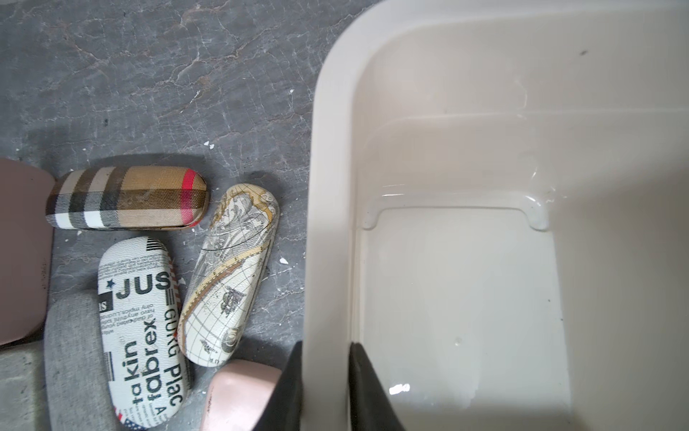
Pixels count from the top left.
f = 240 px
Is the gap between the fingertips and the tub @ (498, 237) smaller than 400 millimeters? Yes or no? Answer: Yes
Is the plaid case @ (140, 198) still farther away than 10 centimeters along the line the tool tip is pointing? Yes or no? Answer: Yes
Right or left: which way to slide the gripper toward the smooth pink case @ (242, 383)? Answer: Left
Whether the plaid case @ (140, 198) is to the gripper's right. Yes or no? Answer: No
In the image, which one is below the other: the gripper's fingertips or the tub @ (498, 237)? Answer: The gripper's fingertips
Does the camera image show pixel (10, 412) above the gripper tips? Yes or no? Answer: No
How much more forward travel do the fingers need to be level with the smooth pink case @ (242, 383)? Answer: About 0.06 meters
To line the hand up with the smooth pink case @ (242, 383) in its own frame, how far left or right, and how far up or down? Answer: 0.08 meters left, then 0.12 meters down
